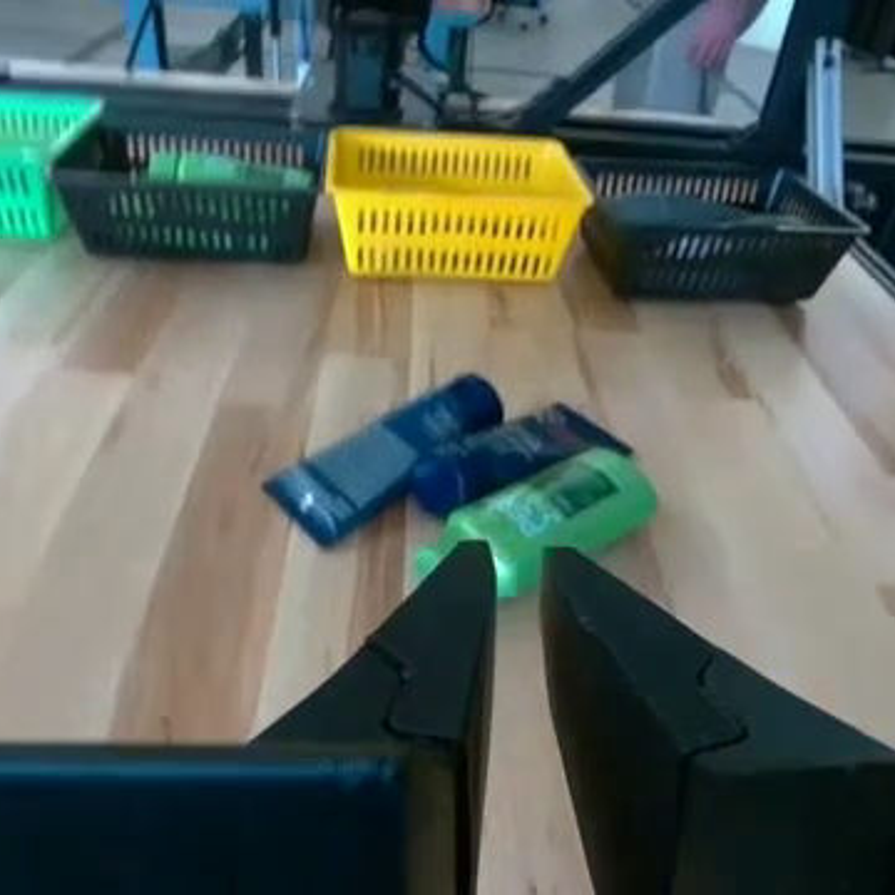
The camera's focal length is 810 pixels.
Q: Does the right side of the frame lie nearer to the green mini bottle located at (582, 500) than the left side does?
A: yes
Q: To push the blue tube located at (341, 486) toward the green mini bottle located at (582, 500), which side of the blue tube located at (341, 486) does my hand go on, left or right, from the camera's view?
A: left
